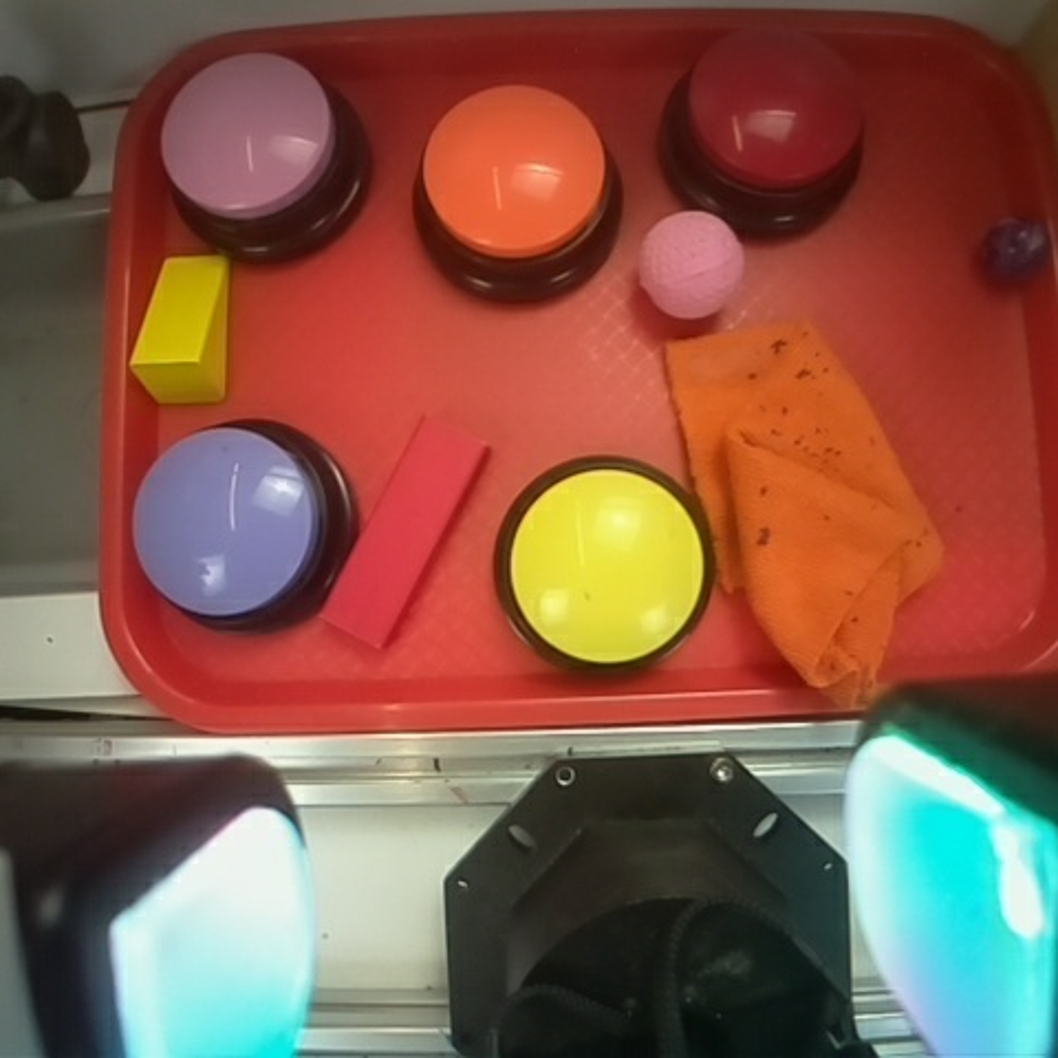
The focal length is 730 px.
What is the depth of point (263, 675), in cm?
28.6
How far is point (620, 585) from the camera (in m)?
0.257
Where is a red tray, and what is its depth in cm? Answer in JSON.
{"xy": [602, 375], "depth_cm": 29.7}
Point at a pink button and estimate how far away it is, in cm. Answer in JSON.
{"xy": [254, 148], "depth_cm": 27.2}
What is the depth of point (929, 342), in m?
0.303
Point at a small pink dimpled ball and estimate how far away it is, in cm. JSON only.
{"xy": [691, 265], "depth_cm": 27.5}
